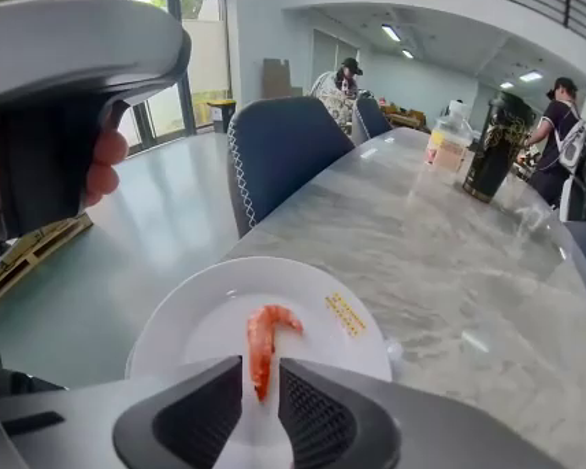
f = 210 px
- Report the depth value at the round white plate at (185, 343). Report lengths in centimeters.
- It's roughly 11.2 cm from the lens.
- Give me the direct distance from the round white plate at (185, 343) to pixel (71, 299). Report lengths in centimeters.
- About 150.5 cm, straight-line.
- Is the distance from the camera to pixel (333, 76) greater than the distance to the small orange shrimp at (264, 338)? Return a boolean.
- true
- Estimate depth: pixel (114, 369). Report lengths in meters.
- The depth is 0.612 m.
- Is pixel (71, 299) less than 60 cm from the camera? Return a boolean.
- false
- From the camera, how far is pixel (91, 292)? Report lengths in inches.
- That's 34.7 in.
